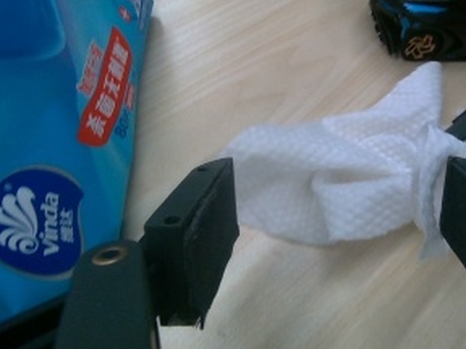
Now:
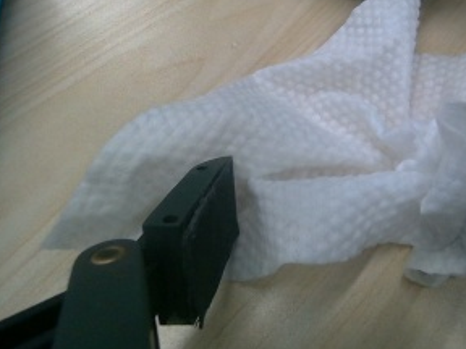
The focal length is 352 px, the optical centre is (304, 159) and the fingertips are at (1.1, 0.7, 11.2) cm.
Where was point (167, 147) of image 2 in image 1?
[268, 150]
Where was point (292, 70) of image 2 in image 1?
[351, 119]
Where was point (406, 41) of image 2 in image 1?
[435, 104]
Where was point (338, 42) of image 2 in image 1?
[387, 103]
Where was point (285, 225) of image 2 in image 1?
[328, 213]
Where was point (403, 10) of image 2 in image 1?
[433, 85]
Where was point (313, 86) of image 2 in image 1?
[365, 131]
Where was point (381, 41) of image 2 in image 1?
[417, 103]
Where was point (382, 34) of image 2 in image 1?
[418, 99]
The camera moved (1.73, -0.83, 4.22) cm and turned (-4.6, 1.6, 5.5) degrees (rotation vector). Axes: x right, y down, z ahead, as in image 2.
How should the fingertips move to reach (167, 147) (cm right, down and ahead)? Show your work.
Match in image 1: (268, 150)
Lens distortion: small
Without the rotation = (268, 150) rotated by (4.6, -1.6, -5.5) degrees = (256, 126)
Disparity in x = 256 - 167 = 89 px
Pixels from centre = 256 - 304 = -48 px
Depth = (focal length × move right - pixels from centre × move ahead) / disparity = (352 × 1.73 - (-48) × 4.22) / 89 = (608.96 - (-202.56)) / 89 = 811.52 / 89 = 9.1 cm
Right of the camera = (x - centre x) × depth / focal length = (167 - 304) × 9.1 / 352 = -3.5 cm
Down from the camera = (y - centre y) × depth / focal length = (147 - 159) × 9.1 / 352 = -0.3 cm
From the fingertips = (right, down, depth) - fingertips = (-3.5, -0.3, 9.1) - (1.1, 0.7, 11.2) = (-4.6, -1.0, -2.1) cm
Between the fingers? maybe
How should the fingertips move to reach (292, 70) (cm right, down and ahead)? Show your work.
Match in image 1: (351, 119)
Lens distortion: small
Without the rotation = (351, 119) rotated by (4.6, -1.6, -5.5) degrees = (336, 86)
Disparity in x = 336 - 292 = 44 px
Pixels from centre = 336 - 304 = 32 px
Depth = (focal length × move right - pixels from centre × move ahead) / disparity = (352 × 1.73 - 32 × 4.22) / 44 = (608.96 - 135.04) / 44 = 473.92 / 44 = 10.8 cm
Right of the camera = (x - centre x) × depth / focal length = (292 - 304) × 10.8 / 352 = -0.4 cm
Down from the camera = (y - centre y) × depth / focal length = (70 - 159) × 10.8 / 352 = -2.7 cm
From the fingertips = (right, down, depth) - fingertips = (-0.4, -2.7, 10.8) - (1.1, 0.7, 11.2) = (-1.5, -3.4, -0.4) cm
Between the fingers? no
